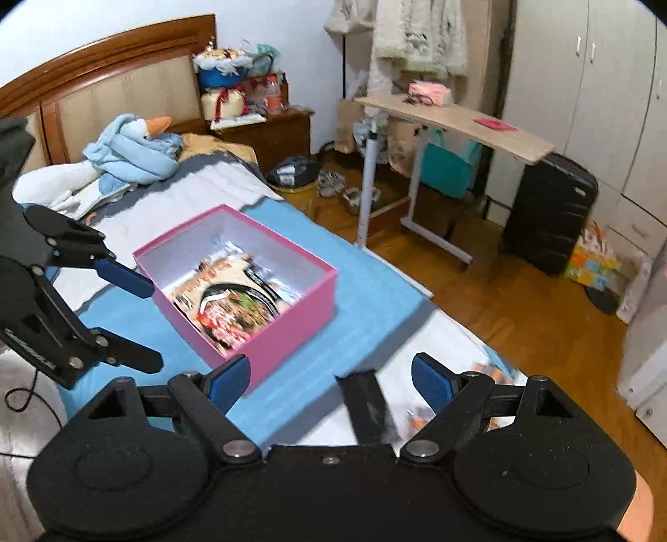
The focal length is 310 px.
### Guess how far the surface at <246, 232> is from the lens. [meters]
0.559 m

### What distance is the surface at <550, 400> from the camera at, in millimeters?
70 mm

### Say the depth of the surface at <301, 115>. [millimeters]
1260 mm

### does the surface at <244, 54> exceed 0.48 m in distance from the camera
yes

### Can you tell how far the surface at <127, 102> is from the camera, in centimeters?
91.2 cm

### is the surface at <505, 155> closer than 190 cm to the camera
yes

